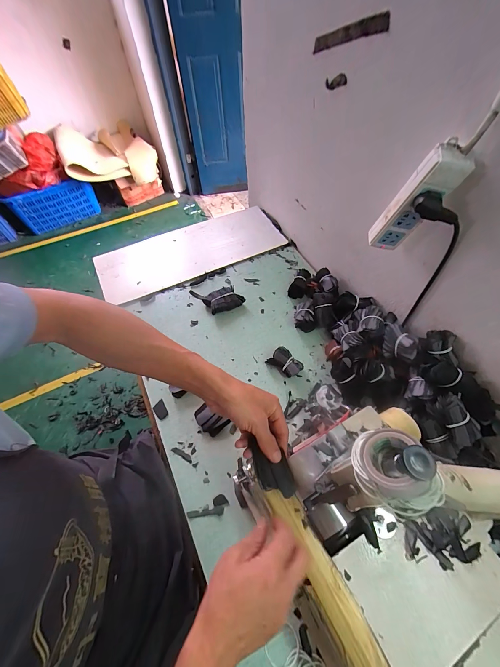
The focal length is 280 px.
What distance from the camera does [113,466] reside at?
0.43 m

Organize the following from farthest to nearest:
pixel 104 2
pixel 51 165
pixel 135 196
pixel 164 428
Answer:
pixel 135 196 > pixel 51 165 > pixel 104 2 > pixel 164 428

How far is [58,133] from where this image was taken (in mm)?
1662

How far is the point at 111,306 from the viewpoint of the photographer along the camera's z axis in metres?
0.36

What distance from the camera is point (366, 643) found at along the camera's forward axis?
0.966 ft

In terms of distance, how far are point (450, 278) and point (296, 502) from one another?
0.43 meters

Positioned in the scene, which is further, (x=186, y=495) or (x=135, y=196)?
(x=135, y=196)

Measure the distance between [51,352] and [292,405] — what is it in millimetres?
1453

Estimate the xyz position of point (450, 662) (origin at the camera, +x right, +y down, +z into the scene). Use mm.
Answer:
(206, 340, 287)

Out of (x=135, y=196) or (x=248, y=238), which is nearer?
(x=248, y=238)

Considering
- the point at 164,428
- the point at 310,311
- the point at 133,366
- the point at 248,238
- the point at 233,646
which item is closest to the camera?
the point at 233,646

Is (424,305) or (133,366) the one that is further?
(424,305)

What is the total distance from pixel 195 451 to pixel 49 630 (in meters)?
0.32

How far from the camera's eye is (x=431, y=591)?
318 mm

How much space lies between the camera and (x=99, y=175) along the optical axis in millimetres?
1716

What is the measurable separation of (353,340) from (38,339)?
20.73 inches

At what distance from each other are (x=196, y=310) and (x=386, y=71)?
0.60 metres

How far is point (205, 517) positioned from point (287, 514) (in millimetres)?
187

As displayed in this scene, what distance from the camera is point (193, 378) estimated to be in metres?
0.36

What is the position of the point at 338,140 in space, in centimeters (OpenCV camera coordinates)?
(21.3, -46.7, 67.2)

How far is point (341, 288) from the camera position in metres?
0.73

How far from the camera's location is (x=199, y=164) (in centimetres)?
192.1

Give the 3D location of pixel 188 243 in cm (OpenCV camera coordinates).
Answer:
(-18.4, -27.0, 83.6)
